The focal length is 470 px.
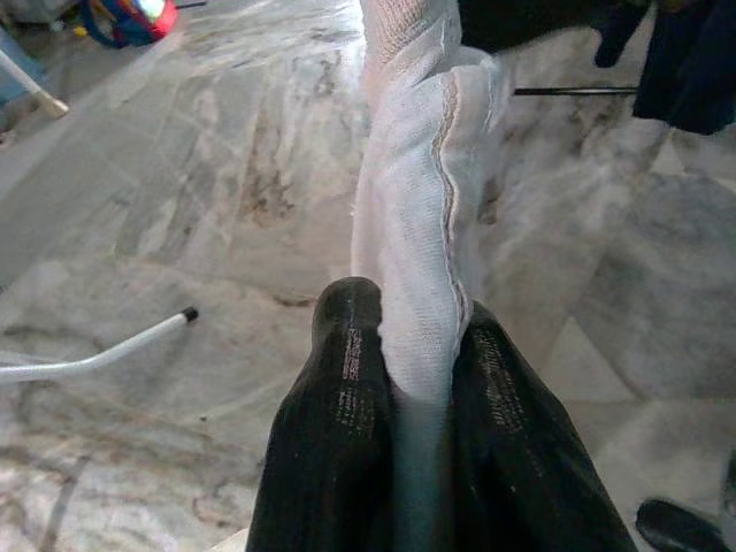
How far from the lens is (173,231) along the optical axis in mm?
1074

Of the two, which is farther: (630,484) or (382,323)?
(630,484)

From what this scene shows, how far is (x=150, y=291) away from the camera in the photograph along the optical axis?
0.980 meters

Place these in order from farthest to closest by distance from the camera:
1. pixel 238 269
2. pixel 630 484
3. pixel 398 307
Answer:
pixel 238 269 > pixel 630 484 > pixel 398 307

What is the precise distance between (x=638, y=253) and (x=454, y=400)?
37.79 inches

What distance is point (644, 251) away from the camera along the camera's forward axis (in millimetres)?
888

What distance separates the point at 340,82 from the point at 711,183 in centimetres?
93.5

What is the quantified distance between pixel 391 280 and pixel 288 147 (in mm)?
1179

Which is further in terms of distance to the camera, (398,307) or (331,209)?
(331,209)

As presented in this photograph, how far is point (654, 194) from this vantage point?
95.0 centimetres

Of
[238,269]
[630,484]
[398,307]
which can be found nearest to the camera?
[398,307]

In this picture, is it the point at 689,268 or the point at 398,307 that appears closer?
the point at 398,307

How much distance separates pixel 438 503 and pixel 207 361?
0.880 metres

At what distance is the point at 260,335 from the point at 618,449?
24.75 inches

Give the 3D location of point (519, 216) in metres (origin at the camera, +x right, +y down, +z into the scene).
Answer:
(0.300, -0.114, 0.971)

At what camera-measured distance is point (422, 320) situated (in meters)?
0.067

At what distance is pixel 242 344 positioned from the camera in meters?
0.879

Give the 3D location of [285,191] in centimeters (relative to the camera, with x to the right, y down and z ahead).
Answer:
(-20.8, -18.8, 109.4)

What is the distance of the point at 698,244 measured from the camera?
0.876m

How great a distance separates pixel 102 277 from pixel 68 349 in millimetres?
171

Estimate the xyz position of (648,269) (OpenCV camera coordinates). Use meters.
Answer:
(0.508, -0.003, 0.867)

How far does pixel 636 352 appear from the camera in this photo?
0.791 metres

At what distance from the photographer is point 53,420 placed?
85.7 cm
